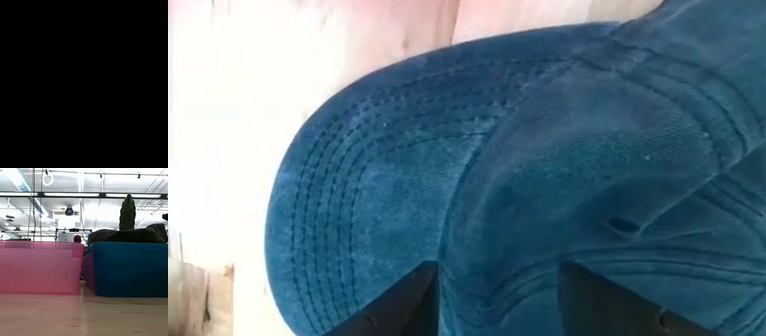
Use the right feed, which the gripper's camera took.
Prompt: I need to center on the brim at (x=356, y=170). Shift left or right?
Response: left

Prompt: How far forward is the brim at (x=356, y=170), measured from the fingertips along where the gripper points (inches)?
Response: approximately 1.7 in

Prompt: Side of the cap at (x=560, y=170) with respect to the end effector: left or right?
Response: right

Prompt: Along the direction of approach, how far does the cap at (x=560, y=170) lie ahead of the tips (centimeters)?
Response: approximately 2.1 cm

